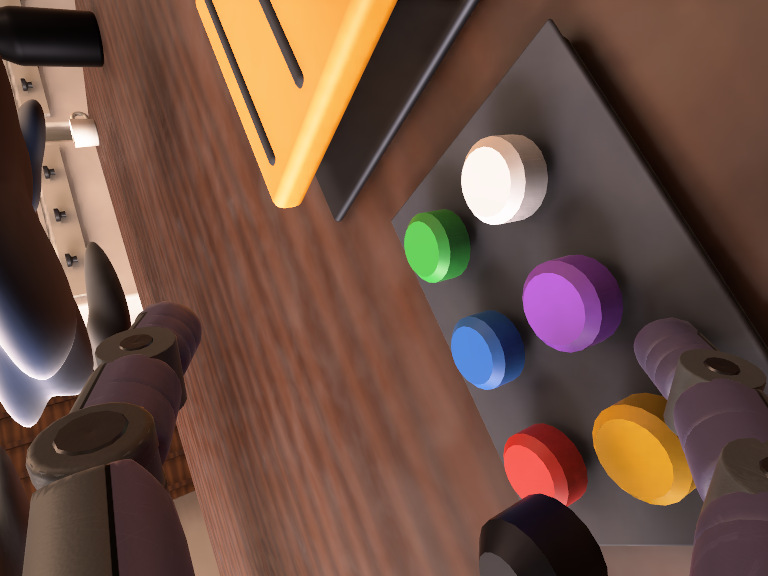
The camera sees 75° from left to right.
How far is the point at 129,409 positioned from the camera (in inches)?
3.56

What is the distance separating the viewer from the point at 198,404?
2.994 feet

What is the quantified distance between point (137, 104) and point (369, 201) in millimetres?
687

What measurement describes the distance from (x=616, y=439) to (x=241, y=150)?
1.242ft

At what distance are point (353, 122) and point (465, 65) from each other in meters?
0.080

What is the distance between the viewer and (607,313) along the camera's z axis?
0.137 meters

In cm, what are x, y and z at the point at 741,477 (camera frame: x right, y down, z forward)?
(5.5, 2.9, 7.7)

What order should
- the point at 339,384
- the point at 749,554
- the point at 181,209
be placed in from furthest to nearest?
the point at 181,209 > the point at 339,384 > the point at 749,554

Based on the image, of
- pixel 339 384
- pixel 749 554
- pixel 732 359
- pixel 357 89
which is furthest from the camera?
pixel 339 384

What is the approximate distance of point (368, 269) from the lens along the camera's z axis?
28.7cm

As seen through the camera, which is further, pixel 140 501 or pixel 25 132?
pixel 25 132

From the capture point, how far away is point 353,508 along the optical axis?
1.262 ft

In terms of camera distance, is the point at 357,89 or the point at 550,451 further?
the point at 357,89

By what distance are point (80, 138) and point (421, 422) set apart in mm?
1445

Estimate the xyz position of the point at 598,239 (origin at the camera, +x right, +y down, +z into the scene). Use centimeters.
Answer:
(6.4, -1.4, 14.9)

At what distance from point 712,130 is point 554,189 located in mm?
44

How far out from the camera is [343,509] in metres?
0.403

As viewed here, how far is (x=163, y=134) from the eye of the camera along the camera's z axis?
26.49 inches

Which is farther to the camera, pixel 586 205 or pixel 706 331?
pixel 586 205

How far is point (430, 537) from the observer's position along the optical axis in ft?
0.961

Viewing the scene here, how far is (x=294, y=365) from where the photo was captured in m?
0.429

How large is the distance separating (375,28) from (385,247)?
0.112 metres

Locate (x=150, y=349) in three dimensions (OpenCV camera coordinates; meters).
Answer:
(-0.053, 0.014, 0.113)
